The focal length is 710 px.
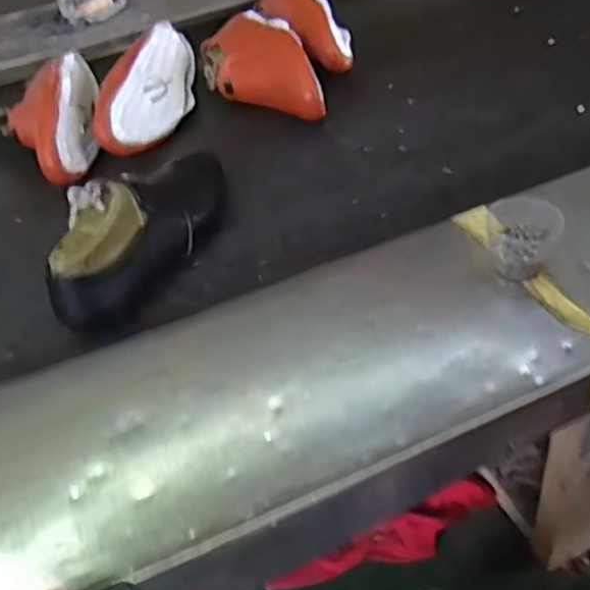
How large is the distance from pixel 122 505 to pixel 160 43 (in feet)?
2.349

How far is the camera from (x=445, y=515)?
1178mm

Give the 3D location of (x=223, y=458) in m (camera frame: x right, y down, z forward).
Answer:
(-0.053, 0.121, 0.529)

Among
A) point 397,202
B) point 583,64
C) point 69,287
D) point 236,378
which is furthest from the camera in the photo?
point 583,64

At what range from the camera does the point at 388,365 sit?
569 mm

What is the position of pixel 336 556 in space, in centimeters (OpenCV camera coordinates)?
(7.0, 44.2, 117.5)

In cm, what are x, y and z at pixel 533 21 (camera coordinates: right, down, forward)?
(37.5, -42.8, 112.4)

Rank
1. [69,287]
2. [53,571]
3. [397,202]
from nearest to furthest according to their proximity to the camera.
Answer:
[53,571], [69,287], [397,202]

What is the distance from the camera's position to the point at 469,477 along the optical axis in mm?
1181

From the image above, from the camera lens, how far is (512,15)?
3.808 feet

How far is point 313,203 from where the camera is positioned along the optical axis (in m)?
0.822

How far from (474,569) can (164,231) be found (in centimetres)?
79.1

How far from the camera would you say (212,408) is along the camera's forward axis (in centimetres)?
56.2

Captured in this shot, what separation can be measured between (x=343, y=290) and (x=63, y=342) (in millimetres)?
277

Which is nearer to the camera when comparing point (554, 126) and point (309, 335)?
point (309, 335)

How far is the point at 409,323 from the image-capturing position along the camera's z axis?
60.2 centimetres

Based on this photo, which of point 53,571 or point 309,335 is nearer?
point 53,571

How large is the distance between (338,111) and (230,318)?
1.435 ft

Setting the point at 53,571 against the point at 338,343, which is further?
the point at 338,343

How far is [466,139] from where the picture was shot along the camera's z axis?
85.9 centimetres

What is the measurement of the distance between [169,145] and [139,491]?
56.4 cm

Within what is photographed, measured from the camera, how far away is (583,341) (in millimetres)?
549

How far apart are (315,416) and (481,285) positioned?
7.96 inches
